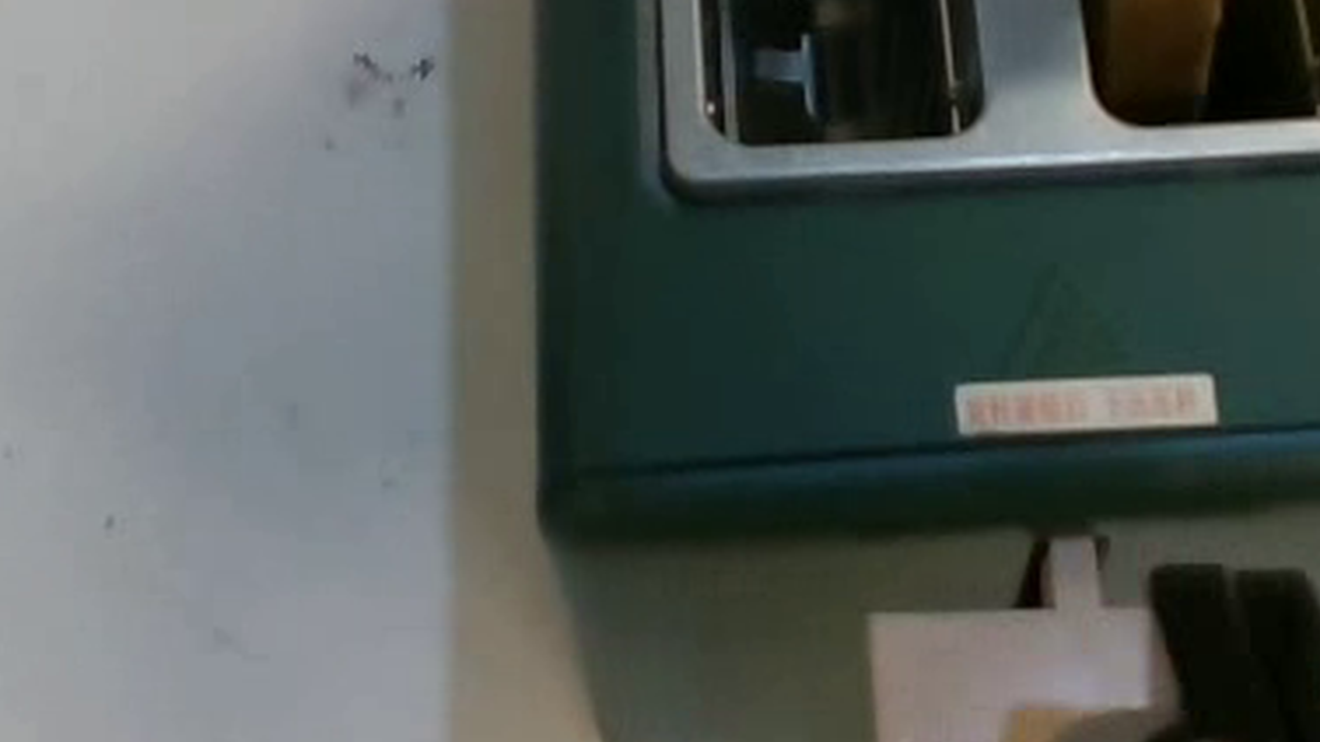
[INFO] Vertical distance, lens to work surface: 38.8cm
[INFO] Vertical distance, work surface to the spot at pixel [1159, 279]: 15.9cm
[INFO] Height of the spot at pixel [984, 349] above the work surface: 15.9cm
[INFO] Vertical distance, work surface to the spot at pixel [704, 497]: 15.6cm
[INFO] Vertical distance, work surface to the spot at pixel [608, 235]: 15.9cm
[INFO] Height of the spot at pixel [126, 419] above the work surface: 0.0cm
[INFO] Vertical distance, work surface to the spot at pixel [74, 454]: 0.0cm
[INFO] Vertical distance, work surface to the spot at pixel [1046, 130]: 16.0cm
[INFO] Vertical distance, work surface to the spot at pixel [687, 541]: 15.0cm
